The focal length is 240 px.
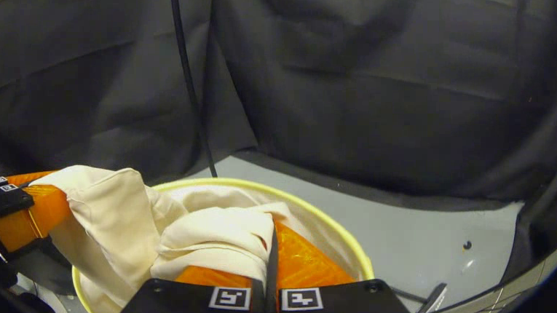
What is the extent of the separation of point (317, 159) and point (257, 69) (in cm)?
48.4

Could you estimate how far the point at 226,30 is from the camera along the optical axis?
773 millimetres

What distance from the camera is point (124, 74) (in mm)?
726

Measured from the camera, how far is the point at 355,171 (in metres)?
0.912

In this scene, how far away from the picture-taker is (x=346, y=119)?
80.0cm

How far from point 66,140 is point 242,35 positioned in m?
0.894

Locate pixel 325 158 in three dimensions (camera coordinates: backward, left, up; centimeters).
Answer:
(-94.5, -19.1, -1.1)

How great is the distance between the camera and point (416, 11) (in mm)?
479

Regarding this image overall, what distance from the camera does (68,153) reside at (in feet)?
2.271

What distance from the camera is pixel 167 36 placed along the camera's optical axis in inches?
28.93

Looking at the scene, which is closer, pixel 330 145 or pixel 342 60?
pixel 342 60

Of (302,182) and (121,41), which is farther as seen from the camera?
(302,182)

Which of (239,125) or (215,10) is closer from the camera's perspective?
(215,10)

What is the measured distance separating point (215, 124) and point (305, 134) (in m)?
0.436

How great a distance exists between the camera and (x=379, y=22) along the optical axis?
557 millimetres

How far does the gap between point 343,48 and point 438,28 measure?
332 mm

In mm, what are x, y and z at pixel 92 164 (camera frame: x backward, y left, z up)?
(-789, 809, -77)

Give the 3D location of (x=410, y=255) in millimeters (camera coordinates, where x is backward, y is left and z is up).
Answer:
(-620, -429, -383)

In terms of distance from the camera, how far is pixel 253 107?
3.170 ft

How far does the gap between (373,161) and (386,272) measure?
18.32 inches

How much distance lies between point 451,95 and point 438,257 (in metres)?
0.588
